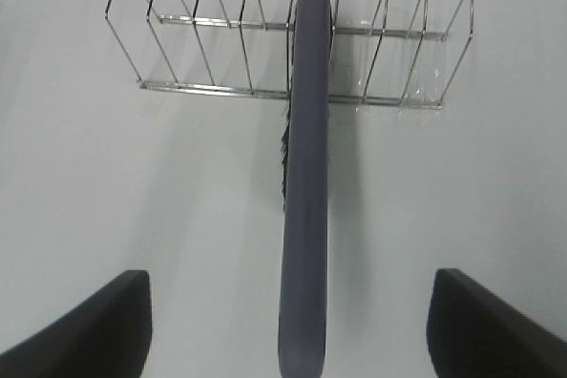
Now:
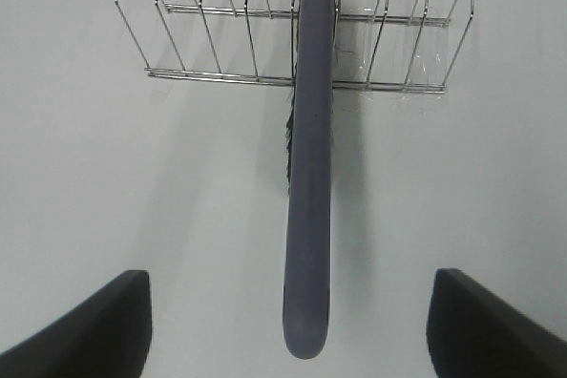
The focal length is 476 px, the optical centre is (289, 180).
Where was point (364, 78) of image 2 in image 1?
[360, 93]
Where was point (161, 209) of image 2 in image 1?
[152, 227]
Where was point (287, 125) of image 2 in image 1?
[283, 139]
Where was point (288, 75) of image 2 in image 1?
[283, 89]
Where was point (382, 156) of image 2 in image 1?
[379, 172]
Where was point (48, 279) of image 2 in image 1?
[33, 299]
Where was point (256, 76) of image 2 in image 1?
[250, 90]
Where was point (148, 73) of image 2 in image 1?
[140, 85]
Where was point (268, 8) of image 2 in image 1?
[263, 20]
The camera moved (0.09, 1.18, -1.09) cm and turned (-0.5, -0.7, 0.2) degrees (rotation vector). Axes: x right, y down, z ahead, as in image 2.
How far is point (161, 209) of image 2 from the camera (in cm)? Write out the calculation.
Same point in image 1: (152, 227)
Lens distortion: small
Corrected for the turn = (152, 227) rotated by (0.5, 0.7, -0.2) degrees = (159, 223)
Disparity in y = 223 - 209 = 14 px
Pixels from centre = 223 - 180 = 43 px
Depth = (focal length * move down - pixels from centre * move ahead) / disparity = (476 * 1.18 - 43 * (-1.09)) / 14 = (561.68 - (-46.87)) / 14 = 608.55 / 14 = 43.5 cm
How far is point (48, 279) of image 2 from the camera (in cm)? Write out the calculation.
Same point in image 1: (33, 299)
Lens distortion: small
Corrected for the turn = (33, 299) rotated by (0.5, 0.7, -0.2) degrees = (41, 295)
Disparity in y = 295 - 279 = 16 px
Pixels from centre = 295 - 180 = 115 px
Depth = (focal length * move down - pixels from centre * move ahead) / disparity = (476 * 1.18 - 115 * (-1.09)) / 16 = (561.68 - (-125.35)) / 16 = 687.03 / 16 = 42.9 cm
